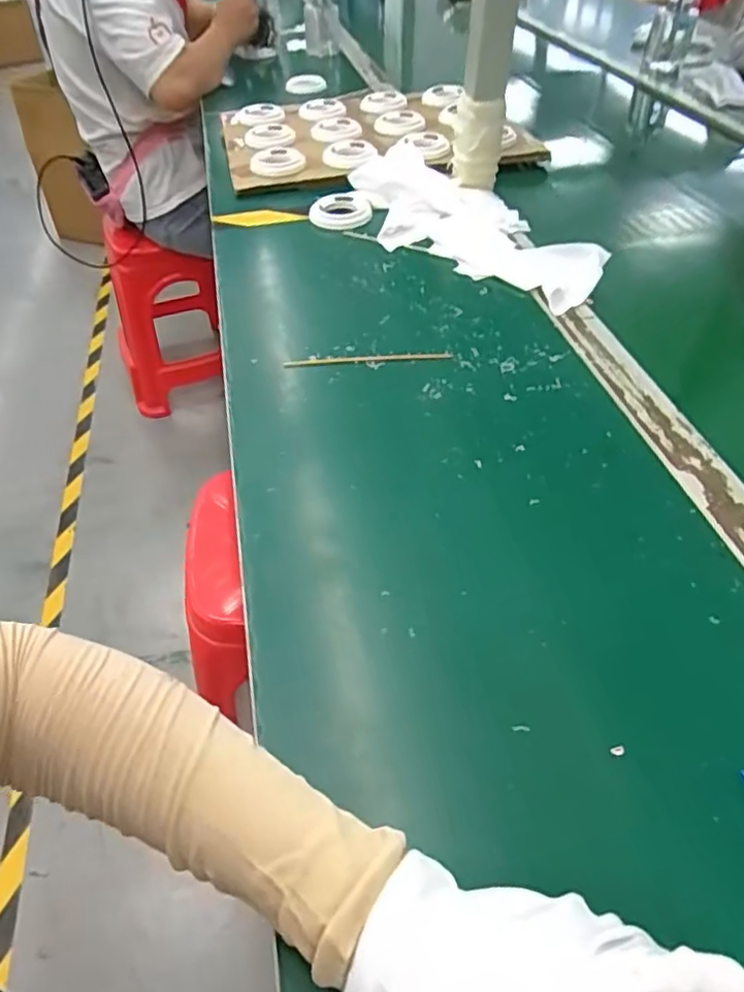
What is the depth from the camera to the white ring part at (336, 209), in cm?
75.7
